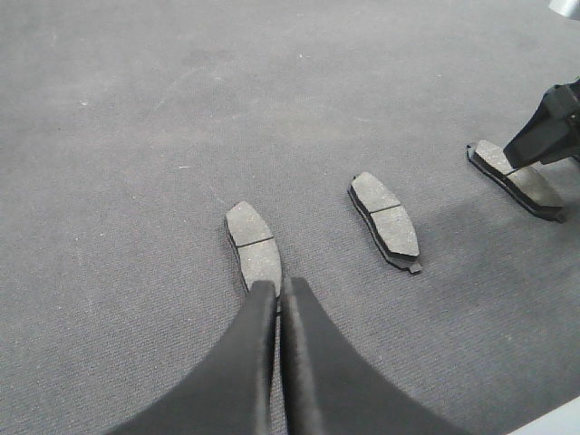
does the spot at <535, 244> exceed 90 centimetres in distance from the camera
No.
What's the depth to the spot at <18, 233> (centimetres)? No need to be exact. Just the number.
39
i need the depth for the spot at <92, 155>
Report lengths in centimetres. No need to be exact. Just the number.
46
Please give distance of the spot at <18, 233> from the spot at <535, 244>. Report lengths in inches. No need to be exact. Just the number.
18
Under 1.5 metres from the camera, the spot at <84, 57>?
Yes.
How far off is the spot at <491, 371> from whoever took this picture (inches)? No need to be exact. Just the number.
13
